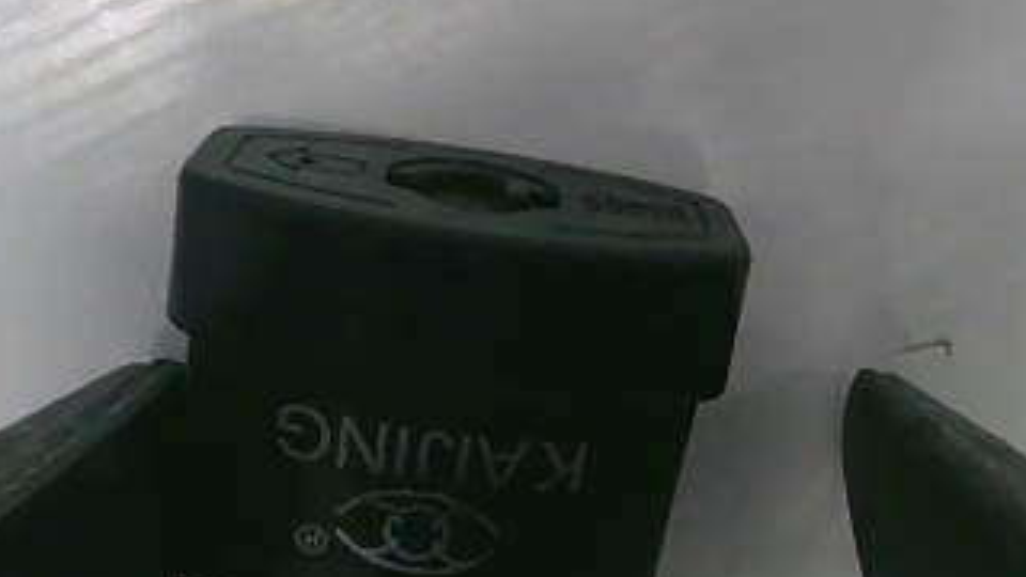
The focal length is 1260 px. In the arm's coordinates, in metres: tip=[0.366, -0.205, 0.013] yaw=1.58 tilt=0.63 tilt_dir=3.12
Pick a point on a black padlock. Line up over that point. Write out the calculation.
Black padlock: pixel (456, 351)
Going straight down, the gripper lands at: (520, 385)
Offset right in the picture ≈ -0.006 m
Offset up in the picture ≈ 0.014 m
Picture right, in the arm's axes = (cos(yaw), sin(yaw)) = (cos(1.58), sin(1.58)) = (-0.009, 1.000)
Picture up, in the arm's axes = (-sin(yaw), cos(yaw)) = (-1.000, -0.009)
Move = offset right * picture right + offset up * picture up = -0.006 * (-0.009, 1.000) + 0.014 * (-1.000, -0.009) = (-0.014, -0.006) m
Target = tip + move = (0.366, -0.205) + (-0.014, -0.006) = (0.352, -0.211) m
Distance to move = sqrt((-0.014)^2 + (-0.006)^2) = 0.015 m
Lined up already (within 0.02 m)? 0.015 < 0.02, so yes
